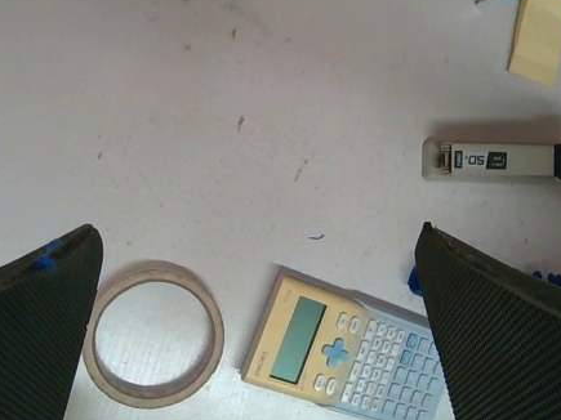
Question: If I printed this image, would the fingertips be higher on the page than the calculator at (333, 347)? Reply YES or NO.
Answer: YES.

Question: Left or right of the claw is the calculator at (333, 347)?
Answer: Right.

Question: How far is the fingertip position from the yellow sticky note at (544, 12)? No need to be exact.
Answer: 0.40 m.

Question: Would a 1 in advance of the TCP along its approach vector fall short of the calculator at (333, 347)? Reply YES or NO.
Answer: YES.

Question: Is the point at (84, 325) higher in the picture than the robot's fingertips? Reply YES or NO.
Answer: NO.

